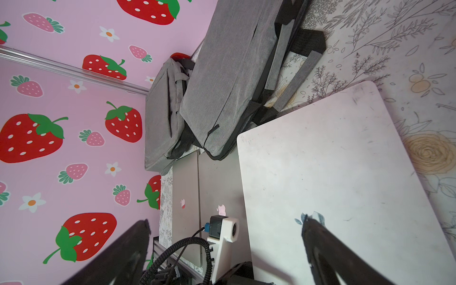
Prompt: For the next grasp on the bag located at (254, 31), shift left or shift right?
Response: Right, judging by the image.

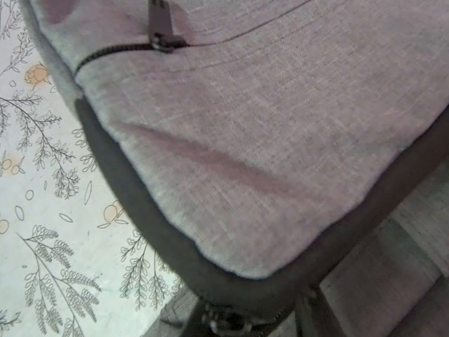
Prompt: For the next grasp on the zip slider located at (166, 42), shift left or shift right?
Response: Left, judging by the image.

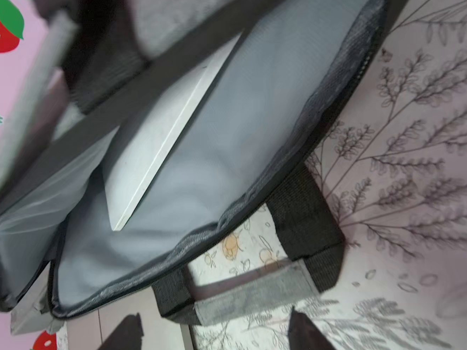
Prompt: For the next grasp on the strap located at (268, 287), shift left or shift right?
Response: Right, judging by the image.

